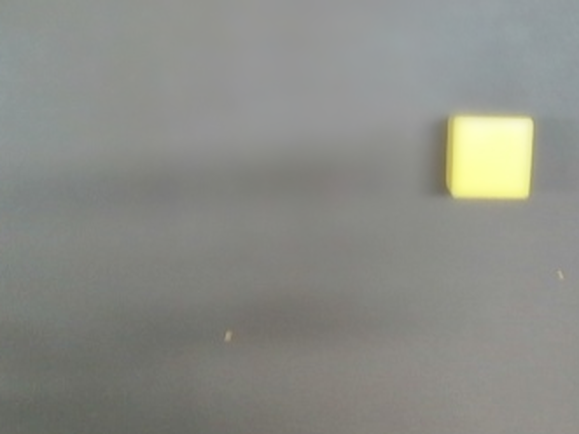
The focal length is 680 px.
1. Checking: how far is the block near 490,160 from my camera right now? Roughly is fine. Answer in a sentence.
The distance between the lens and the block near 490,160 is 404 mm.
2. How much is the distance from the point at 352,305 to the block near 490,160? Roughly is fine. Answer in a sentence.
The vector from the point at 352,305 to the block near 490,160 has a length of 149 mm.
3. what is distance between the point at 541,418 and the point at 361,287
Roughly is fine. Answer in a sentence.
The estimated distance from the point at 361,287 to the point at 541,418 is 168 mm.
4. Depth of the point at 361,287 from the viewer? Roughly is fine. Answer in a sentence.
The estimated depth of the point at 361,287 from the camera is 481 mm.
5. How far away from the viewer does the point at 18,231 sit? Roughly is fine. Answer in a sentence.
From the viewpoint of this photo, the point at 18,231 is 516 mm away.
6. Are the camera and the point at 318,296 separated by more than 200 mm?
yes
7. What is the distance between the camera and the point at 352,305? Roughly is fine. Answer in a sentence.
Looking through the camera, the point at 352,305 is about 484 mm away.
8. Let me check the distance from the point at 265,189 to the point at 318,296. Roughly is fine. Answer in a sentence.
The segment joining the point at 265,189 and the point at 318,296 has a length of 85 mm.
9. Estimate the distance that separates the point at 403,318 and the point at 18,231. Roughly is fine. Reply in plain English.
Straight-line distance, the point at 403,318 to the point at 18,231: 281 mm.
